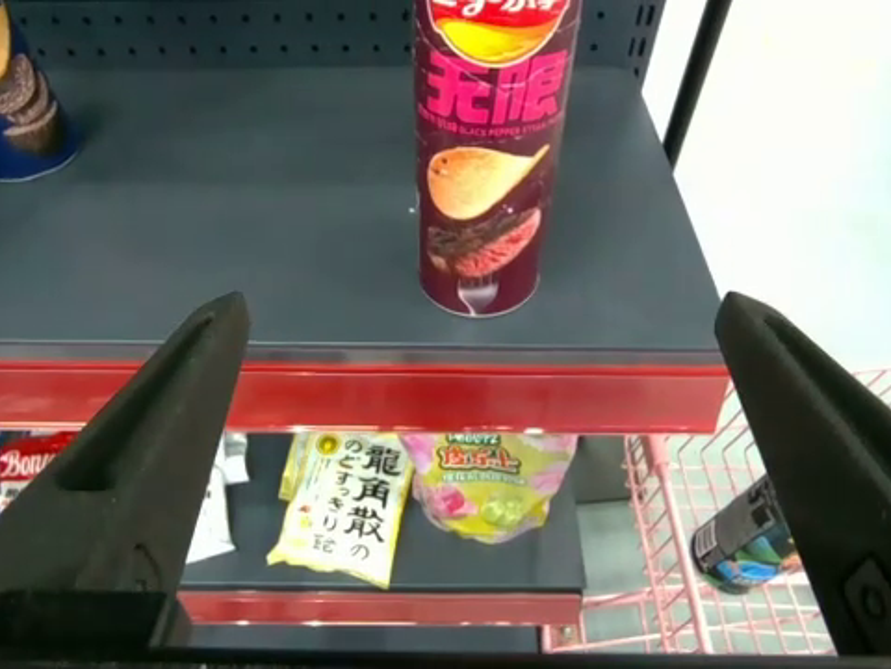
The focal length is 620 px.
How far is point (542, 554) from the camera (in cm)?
66.0
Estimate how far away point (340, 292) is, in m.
0.327
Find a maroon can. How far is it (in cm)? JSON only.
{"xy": [494, 45], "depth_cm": 20.3}
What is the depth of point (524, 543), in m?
0.667
